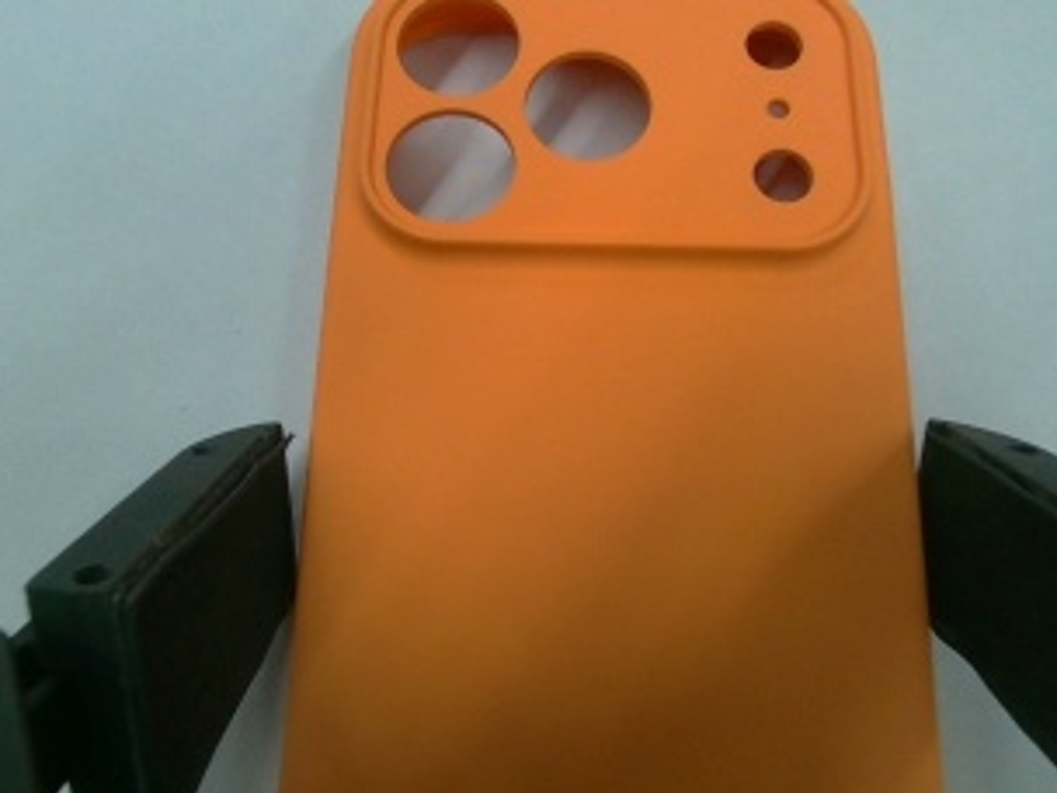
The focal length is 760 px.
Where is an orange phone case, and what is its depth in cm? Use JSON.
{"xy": [613, 617], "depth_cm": 8.1}
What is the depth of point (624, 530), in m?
0.084
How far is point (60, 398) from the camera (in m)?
0.108
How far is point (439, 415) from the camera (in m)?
0.087
